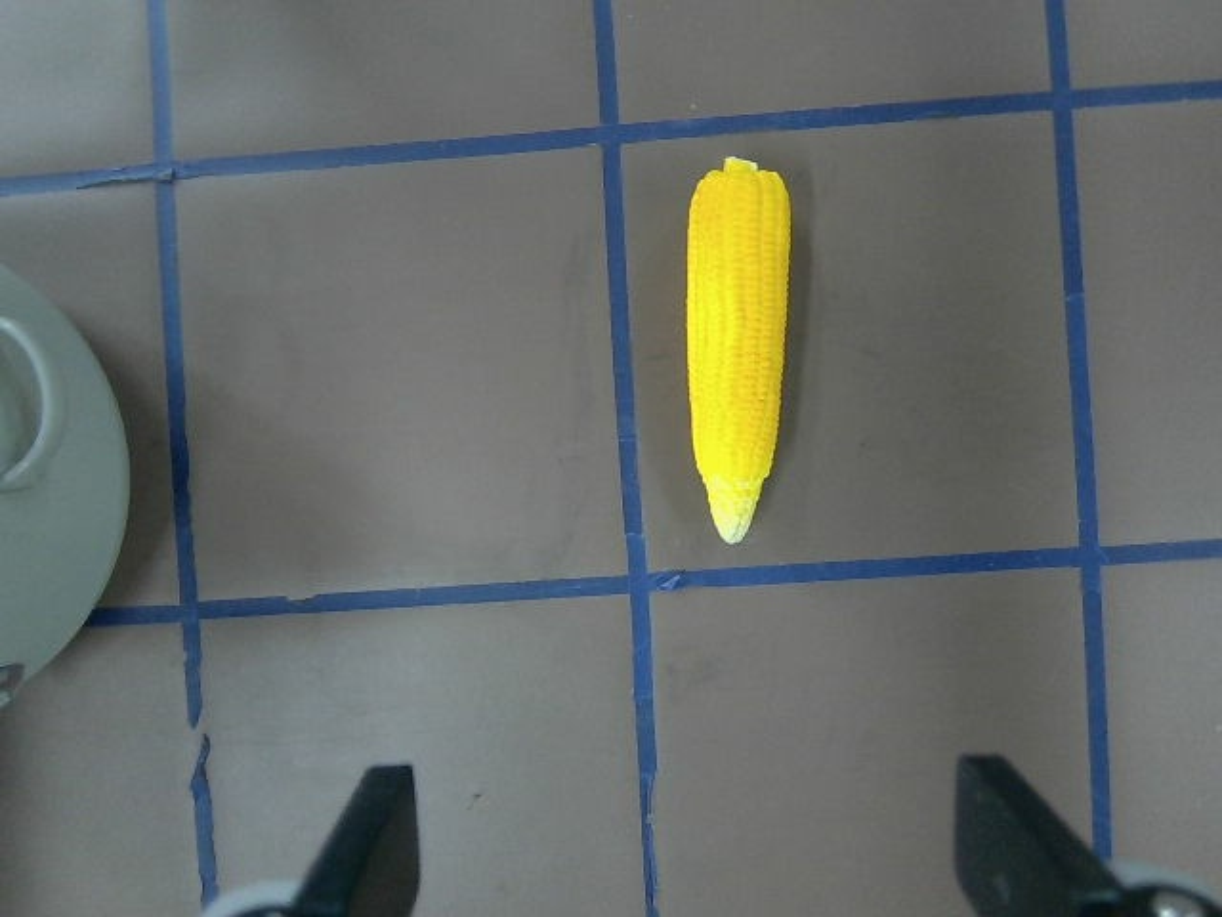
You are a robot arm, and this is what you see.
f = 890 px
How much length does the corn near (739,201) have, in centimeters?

Best guess, 18.6cm.

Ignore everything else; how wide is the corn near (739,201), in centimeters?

Looks like 4.6cm.

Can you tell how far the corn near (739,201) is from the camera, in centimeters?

Roughly 41.8cm from the viewpoint.

